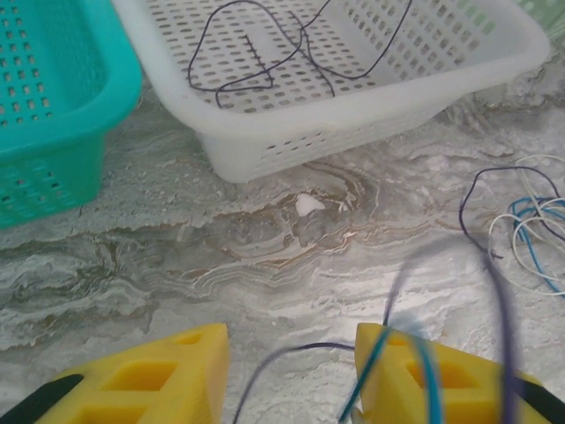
Give an estimate of the distance between the white basket at (353,115) and the spot at pixel (71,119).
Answer:
roughly 11.5 cm
Give an estimate of the distance between the spot at pixel (403,94) and the spot at pixel (452,334).
Answer:
roughly 16.1 cm
Give an estimate of the distance between the spot at pixel (485,226) and the spot at pixel (339,257).
Answer:
roughly 13.5 cm
Give an estimate of the distance between the spot at pixel (102,37) and the spot at pixel (153,56).
Answer:
roughly 2.3 cm
Tell me the distance from the camera to the spot at pixel (102,37).
Answer:
It's roughly 14.8 cm from the lens.
What depth does the camera see the spot at pixel (403,94) at?
Answer:
Close to 17.3 cm.
Can you tell me which is farther away, the spot at pixel (485,226) or the white basket at (353,115)?
Answer:
The more distant is the spot at pixel (485,226).
